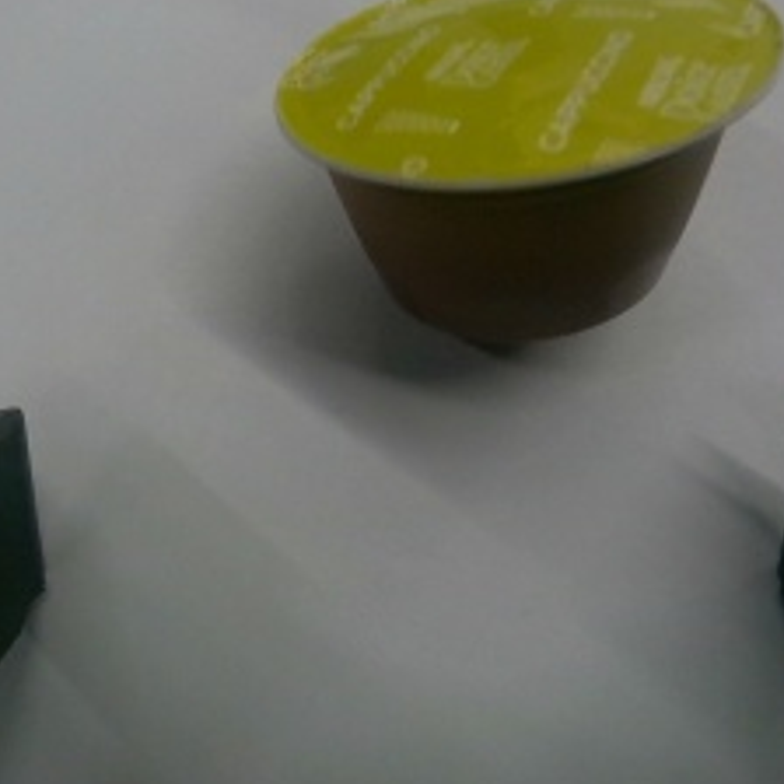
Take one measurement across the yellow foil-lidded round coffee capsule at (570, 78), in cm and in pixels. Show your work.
Real size ≈ 5.1 cm
Edges: (285, 78), (771, 78)
Apparent size = 771 - 285 = 486 px
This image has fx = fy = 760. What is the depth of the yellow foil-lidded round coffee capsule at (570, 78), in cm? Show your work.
Distance from the camera = focal length · real size / apparent size = 760 · 5.1 / 486 = 8.0 cm
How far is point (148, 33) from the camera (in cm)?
13.1
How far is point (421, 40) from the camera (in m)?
0.09
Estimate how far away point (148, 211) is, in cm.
11.7
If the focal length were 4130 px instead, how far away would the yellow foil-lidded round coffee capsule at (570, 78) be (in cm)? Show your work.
Distance from the camera = focal length · real size / apparent size = 4130 · 5.1 / 486 = 43.3 cm
